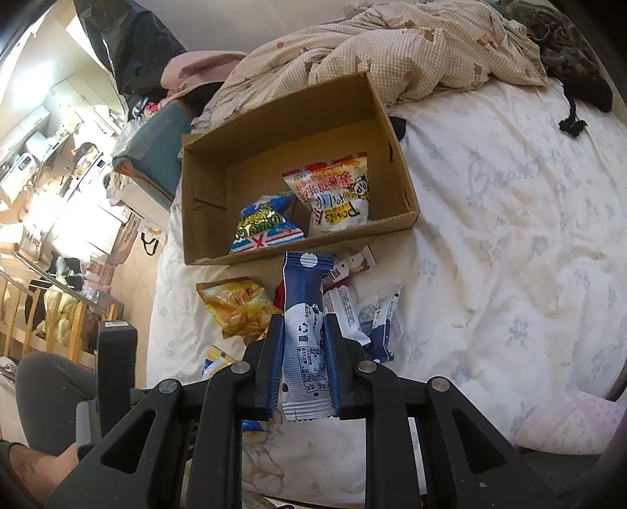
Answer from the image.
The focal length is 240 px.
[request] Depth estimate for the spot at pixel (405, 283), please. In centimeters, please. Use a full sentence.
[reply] In this image, the depth of the spot at pixel (405, 283) is roughly 24.6 centimeters.
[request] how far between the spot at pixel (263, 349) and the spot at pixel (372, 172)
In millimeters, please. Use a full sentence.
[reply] The actual distance between the spot at pixel (263, 349) and the spot at pixel (372, 172) is close to 288 millimeters.
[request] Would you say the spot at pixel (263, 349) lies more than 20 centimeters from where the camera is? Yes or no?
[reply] no
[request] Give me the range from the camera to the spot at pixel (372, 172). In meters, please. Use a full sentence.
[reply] From where the picture was taken, the spot at pixel (372, 172) is about 0.305 meters away.
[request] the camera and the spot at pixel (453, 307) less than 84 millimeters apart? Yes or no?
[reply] no
